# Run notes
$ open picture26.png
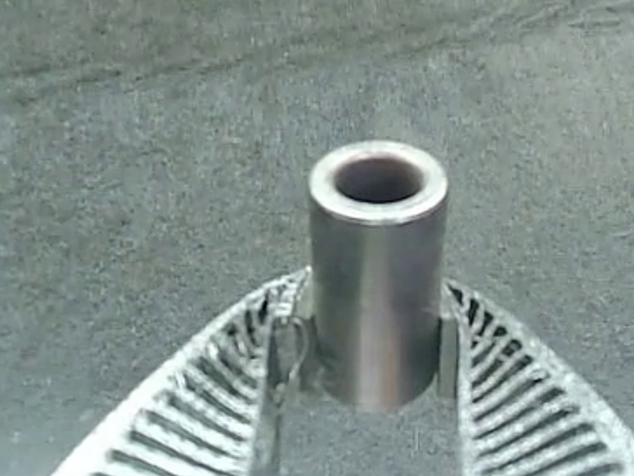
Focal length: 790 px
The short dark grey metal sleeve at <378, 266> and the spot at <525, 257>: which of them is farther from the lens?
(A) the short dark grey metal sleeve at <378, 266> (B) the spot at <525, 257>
B
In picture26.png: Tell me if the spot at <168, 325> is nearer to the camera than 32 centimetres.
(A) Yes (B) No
A
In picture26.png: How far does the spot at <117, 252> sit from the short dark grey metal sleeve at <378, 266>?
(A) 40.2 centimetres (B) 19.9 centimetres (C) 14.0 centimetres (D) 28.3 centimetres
C
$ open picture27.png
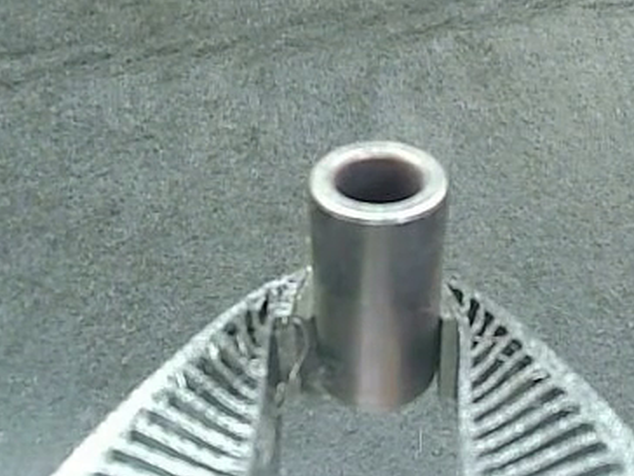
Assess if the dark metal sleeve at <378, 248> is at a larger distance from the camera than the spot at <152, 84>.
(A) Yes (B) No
B
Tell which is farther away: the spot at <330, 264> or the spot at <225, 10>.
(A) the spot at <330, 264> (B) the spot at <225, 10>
B
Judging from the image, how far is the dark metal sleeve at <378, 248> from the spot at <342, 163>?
1.3 centimetres.
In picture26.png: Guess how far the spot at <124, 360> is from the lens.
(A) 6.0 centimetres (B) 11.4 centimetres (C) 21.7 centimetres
C
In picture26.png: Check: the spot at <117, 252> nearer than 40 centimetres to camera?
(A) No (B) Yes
B
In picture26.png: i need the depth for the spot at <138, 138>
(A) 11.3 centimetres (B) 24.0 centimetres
B
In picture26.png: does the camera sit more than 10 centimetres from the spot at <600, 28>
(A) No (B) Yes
B
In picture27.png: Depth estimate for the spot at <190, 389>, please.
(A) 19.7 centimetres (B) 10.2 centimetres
B
